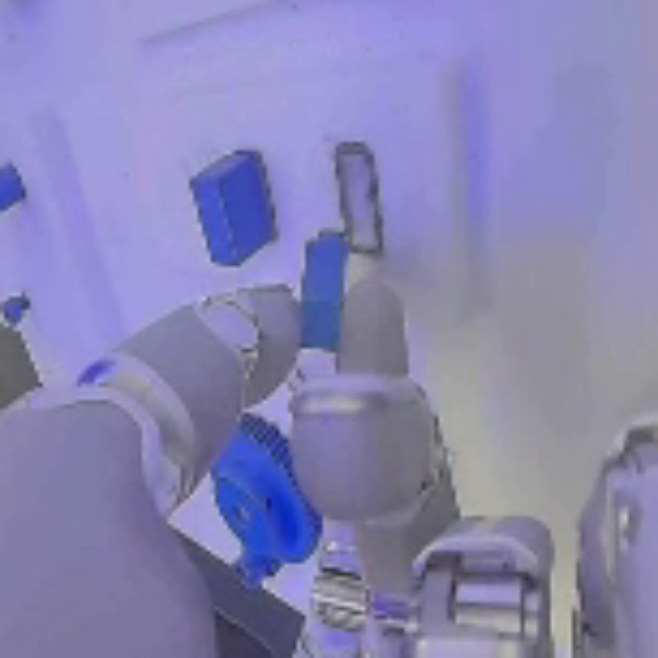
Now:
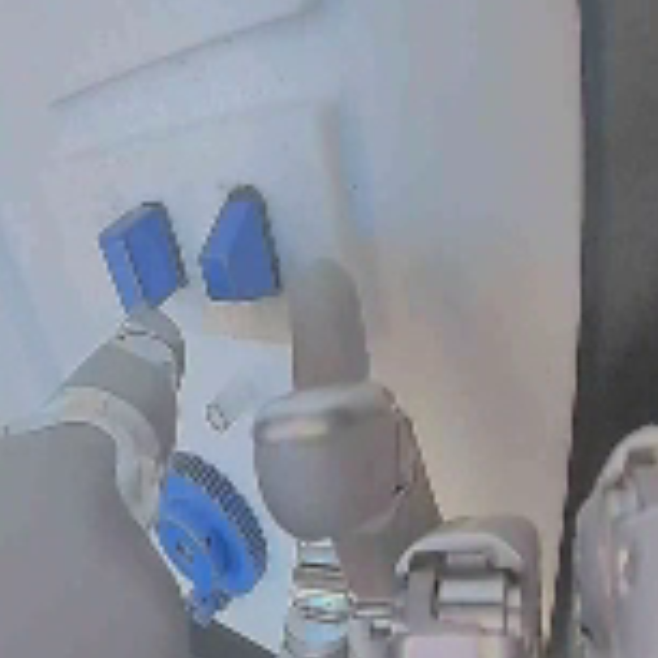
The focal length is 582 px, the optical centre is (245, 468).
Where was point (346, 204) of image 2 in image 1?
[461, 163]
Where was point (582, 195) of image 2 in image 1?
out of view
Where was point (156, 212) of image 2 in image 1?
[252, 161]
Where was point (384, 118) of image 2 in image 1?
[511, 79]
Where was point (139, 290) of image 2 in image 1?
[230, 237]
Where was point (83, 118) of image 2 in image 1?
[179, 56]
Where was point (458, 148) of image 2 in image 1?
[584, 117]
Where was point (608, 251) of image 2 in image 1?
out of view
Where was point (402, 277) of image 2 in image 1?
[513, 244]
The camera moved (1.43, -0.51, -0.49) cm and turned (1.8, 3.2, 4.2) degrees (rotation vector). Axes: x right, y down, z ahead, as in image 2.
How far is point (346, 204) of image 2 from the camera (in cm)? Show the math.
In image 1: (461, 163)
Lens distortion: too large to triangulate
Estimated depth ≈ 12.5 cm
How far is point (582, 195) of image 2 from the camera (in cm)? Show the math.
In image 1: out of view, so can't triangulate
Estimated depth ≈ 9.6 cm
